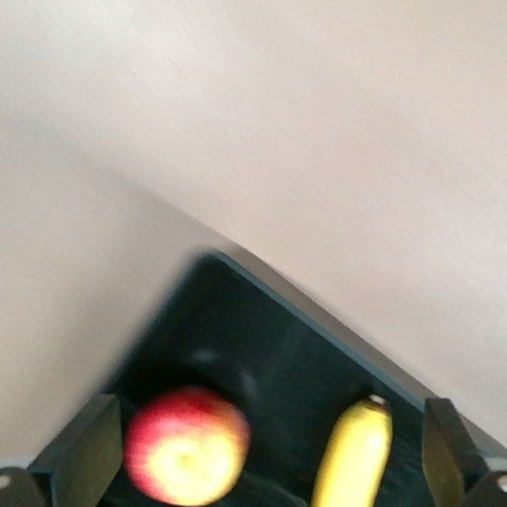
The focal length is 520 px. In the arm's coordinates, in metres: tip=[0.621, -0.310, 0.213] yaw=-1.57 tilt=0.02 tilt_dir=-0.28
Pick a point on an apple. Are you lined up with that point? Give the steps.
Apple: at (188, 438)
Where the gripper would land: (289, 295)
Error right in the picture: about -0.063 m
Error up in the picture: about -0.077 m
Picture right, in the arm's axes = (cos(yaw), sin(yaw)) = (cos(-1.57), sin(-1.57)) = (0.001, -1.000)
Picture up, in the arm's axes = (-sin(yaw), cos(yaw)) = (1.000, 0.001)
Move = error right * picture right + error up * picture up = -0.063 * (0.001, -1.000) + (-0.077) * (1.000, 0.001) = (-0.077, 0.063) m
Goal = tip + move = (0.621, -0.310) + (-0.077, 0.063) = (0.544, -0.247) m
Distance to move = sqrt((-0.077)^2 + 0.063^2) = 0.099 m
Lined up (within 0.02 m)? 0.099 >= 0.02, so no
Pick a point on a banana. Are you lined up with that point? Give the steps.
Banana: at (348, 478)
Where the gripper would land: (289, 295)
Error right in the picture: about 0.038 m
Error up in the picture: about -0.116 m
Picture right, in the arm's axes = (cos(yaw), sin(yaw)) = (cos(-1.57), sin(-1.57)) = (0.001, -1.000)
Picture up, in the arm's axes = (-sin(yaw), cos(yaw)) = (1.000, 0.001)
Move = error right * picture right + error up * picture up = 0.038 * (0.001, -1.000) + (-0.116) * (1.000, 0.001) = (-0.116, -0.038) m
Goal = tip + move = (0.621, -0.310) + (-0.116, -0.038) = (0.505, -0.348) m
Distance to move = sqrt((-0.116)^2 + (-0.038)^2) = 0.122 m
Lined up (within 0.02 m)? 0.122 >= 0.02, so no
